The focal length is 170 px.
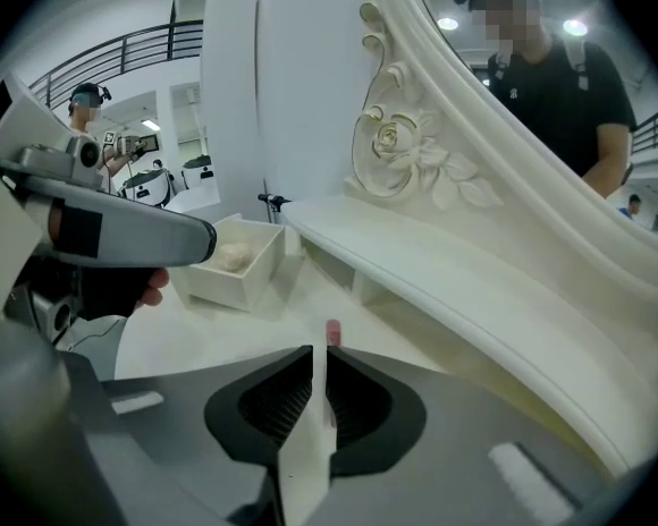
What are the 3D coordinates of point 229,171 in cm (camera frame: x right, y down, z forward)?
(-47.6, -44.3, 70.3)

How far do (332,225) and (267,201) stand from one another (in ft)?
1.808

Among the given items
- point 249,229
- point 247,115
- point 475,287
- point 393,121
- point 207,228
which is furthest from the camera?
point 247,115

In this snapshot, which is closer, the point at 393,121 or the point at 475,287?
the point at 475,287

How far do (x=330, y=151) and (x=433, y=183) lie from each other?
0.275 m

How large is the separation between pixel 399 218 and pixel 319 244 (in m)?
0.123

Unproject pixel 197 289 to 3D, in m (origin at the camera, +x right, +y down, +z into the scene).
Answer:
(-0.166, 0.034, 0.184)

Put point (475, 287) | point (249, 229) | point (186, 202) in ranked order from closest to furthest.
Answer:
point (475, 287) → point (249, 229) → point (186, 202)

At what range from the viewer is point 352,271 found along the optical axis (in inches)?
9.86

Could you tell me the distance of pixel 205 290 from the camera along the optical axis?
0.184 metres

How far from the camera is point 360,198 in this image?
28.1cm

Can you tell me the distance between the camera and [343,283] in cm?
23.2

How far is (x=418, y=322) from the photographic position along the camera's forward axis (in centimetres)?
18.5

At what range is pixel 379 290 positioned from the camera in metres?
0.202

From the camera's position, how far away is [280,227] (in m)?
0.274

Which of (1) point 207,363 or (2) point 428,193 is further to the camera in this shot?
(2) point 428,193

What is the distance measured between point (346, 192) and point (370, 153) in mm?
88

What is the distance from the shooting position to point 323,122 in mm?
339

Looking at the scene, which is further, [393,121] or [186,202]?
[186,202]

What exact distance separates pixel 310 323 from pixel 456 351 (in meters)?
0.167

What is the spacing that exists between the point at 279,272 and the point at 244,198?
74.0 centimetres

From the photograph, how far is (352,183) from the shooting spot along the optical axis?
0.916ft

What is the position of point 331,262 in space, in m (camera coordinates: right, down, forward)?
(0.005, -0.001, 0.273)
